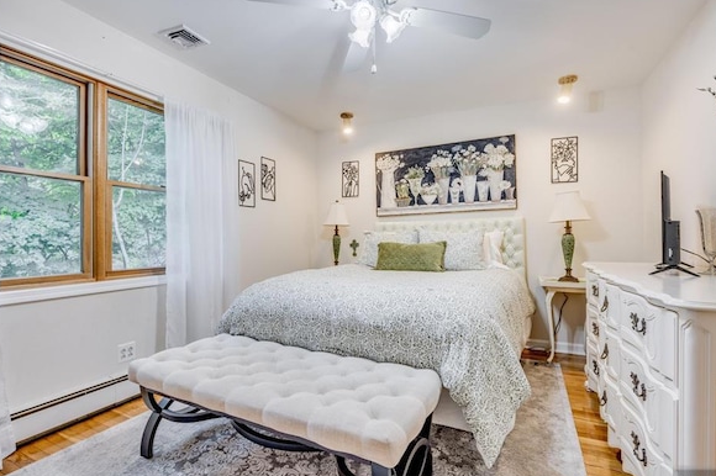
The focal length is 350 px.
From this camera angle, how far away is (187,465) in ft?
5.44

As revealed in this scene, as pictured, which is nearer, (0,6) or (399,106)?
(0,6)

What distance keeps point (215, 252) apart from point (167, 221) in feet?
1.50

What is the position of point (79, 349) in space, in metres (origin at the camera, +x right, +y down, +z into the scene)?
(-1.73, 0.69, 2.15)

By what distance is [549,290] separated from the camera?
3.04m

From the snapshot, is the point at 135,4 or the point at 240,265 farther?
the point at 240,265

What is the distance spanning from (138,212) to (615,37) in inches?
142

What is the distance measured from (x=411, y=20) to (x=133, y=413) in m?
2.87

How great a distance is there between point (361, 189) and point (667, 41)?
9.58 ft

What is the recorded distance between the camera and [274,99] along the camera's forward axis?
3505 mm

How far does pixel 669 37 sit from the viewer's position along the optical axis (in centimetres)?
238

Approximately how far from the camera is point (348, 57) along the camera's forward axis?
7.08 feet

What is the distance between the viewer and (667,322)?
44.8 inches

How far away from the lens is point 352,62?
7.23 feet

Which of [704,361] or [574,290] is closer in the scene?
[704,361]

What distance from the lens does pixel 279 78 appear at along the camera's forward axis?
3037 mm

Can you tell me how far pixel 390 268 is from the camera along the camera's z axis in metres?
3.13

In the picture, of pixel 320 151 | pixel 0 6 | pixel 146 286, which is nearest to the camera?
pixel 0 6

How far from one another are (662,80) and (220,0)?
319cm

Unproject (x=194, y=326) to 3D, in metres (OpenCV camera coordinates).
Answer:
(-1.30, 0.70, 2.77)

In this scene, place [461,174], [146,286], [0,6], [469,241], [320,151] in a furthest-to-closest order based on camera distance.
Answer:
1. [320,151]
2. [461,174]
3. [469,241]
4. [146,286]
5. [0,6]

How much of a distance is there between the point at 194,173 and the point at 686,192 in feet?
11.4

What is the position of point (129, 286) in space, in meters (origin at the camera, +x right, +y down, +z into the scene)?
(-1.61, 0.34, 2.44)
